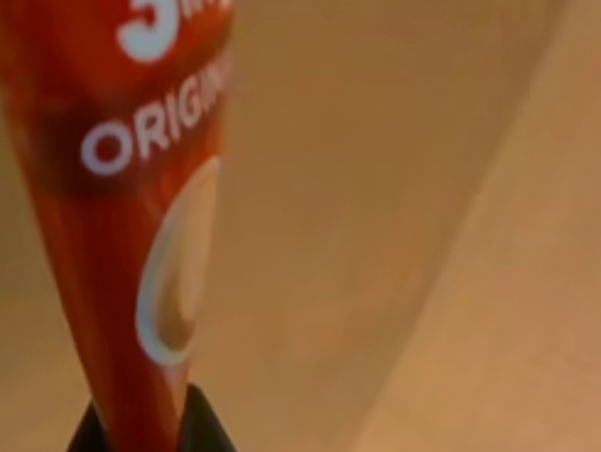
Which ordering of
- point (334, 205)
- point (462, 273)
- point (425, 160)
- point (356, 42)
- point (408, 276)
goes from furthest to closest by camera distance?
point (462, 273) → point (408, 276) → point (425, 160) → point (334, 205) → point (356, 42)

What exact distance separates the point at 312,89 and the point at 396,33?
0.231 ft

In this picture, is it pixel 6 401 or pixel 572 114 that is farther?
pixel 572 114

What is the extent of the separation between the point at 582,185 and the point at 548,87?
7.4 cm

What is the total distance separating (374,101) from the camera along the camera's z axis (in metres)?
0.376

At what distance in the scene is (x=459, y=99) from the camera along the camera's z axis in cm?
49.4

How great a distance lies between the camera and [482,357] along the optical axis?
0.630 m

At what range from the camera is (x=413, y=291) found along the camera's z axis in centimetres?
60.9

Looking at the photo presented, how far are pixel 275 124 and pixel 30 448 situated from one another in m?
0.143

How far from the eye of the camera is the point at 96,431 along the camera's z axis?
0.076 m

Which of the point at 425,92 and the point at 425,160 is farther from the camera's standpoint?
the point at 425,160

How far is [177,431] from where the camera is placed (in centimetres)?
7.7

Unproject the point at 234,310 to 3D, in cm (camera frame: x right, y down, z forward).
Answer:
(-2.9, 3.6, 34.6)

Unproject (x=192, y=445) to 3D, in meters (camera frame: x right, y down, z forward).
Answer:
(-0.010, 0.020, 0.076)

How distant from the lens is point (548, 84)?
614 mm

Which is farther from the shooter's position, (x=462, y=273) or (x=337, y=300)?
(x=462, y=273)

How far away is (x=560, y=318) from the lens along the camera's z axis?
24.13 inches

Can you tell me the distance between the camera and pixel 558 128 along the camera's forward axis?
0.612m

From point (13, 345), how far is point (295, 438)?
32.8 centimetres

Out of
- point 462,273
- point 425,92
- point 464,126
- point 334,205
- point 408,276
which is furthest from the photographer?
point 462,273

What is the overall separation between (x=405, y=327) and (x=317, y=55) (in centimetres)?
37.0

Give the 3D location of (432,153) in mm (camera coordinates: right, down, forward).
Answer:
(75, -44, 495)

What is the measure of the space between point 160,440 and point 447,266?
22.75 inches
